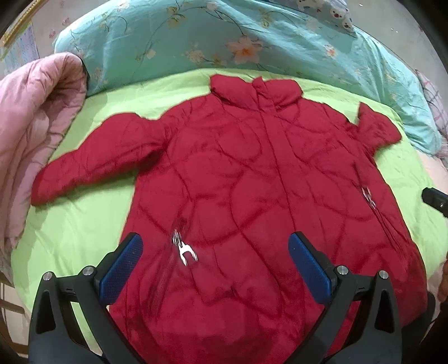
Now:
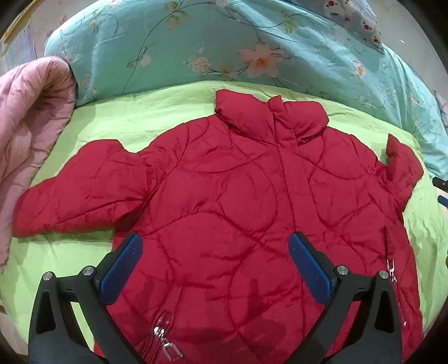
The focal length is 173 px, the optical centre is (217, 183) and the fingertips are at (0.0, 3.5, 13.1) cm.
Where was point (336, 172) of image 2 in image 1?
[308, 127]
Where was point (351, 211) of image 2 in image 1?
[322, 151]
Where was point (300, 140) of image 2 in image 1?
[278, 107]
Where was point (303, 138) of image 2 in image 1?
[280, 105]
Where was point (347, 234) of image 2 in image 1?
[320, 166]
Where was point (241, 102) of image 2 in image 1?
[230, 82]
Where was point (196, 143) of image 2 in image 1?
[197, 111]
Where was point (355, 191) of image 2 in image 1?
[325, 139]
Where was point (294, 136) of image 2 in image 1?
[273, 104]
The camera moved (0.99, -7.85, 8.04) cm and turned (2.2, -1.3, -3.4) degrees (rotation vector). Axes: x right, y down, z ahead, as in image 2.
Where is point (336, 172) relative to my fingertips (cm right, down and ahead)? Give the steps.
Same point in image 1: (308, 127)
Lens distortion: too large to triangulate
Depth: about 24.3 cm
Right of the camera: about 20.3 cm
Down from the camera: about -1.8 cm
From the fingertips = (right, down, depth) - fingertips = (20.3, -1.8, 24.3) - (0.0, 3.5, 13.1) = (20.3, -5.3, 11.2) cm
Would the fingertips close on that exact spot? no
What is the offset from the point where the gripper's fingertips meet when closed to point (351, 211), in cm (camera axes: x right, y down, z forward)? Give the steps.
Same point in image 1: (322, 151)
Lens distortion: too large to triangulate
Depth: about 19.5 cm
Right of the camera: about 19.8 cm
Down from the camera: about 4.1 cm
From the fingertips = (right, down, depth) - fingertips = (19.8, 4.1, 19.5) - (0.0, 3.5, 13.1) = (19.8, 0.6, 6.4) cm
Would the fingertips close on that exact spot? no
